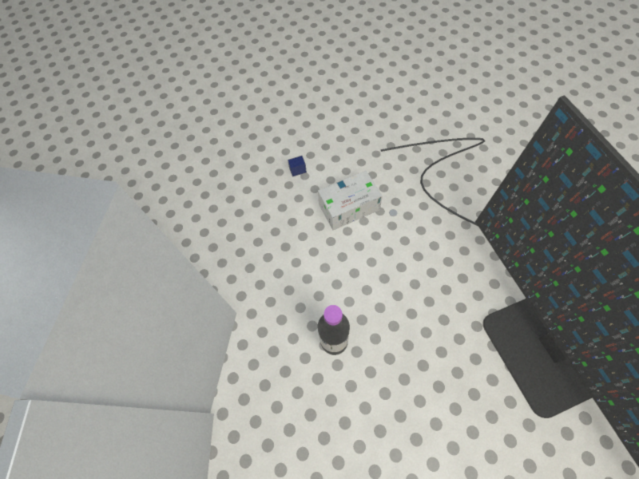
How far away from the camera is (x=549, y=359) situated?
2.592 ft

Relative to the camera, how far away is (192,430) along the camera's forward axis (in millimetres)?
664

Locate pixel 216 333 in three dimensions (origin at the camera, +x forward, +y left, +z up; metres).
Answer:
(0.759, 0.203, -0.185)

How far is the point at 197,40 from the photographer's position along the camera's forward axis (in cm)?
127.8

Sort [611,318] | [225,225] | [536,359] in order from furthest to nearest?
[225,225] → [536,359] → [611,318]

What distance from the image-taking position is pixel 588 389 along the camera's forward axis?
70.1cm

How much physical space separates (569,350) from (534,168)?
0.35 m

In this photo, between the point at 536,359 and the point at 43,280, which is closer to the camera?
the point at 43,280

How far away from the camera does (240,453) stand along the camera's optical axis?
75.0 centimetres

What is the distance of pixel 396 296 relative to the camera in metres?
0.87

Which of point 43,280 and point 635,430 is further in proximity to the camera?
point 635,430

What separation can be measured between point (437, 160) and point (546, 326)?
483 mm

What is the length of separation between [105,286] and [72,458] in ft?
0.54

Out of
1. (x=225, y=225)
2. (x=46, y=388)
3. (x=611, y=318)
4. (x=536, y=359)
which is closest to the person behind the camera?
(x=46, y=388)

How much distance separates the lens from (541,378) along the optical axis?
77.5cm

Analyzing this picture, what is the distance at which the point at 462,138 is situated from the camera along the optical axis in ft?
3.44

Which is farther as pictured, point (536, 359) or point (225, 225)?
point (225, 225)

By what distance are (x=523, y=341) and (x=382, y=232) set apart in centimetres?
38.4

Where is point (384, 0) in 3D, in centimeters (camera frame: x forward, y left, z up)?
(132.5, -22.5, 82.5)

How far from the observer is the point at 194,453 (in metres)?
0.67

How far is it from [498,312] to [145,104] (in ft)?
3.68

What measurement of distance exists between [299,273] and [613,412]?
0.64 m

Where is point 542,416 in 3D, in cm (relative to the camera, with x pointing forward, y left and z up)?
(74.6, -43.4, -34.4)
